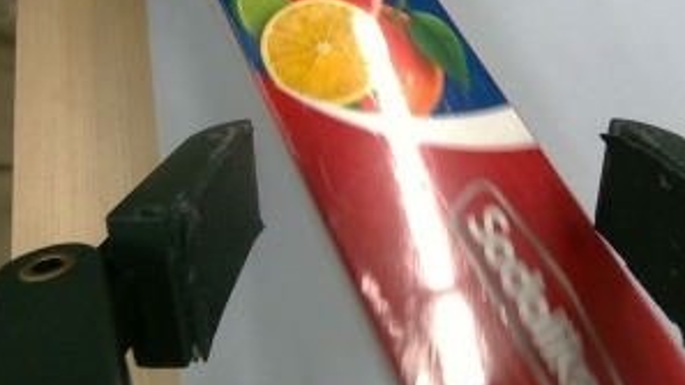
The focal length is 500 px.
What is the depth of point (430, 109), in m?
0.121
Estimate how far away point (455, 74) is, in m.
0.125
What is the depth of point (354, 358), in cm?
20.0
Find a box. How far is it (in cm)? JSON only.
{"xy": [517, 326], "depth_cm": 9.5}
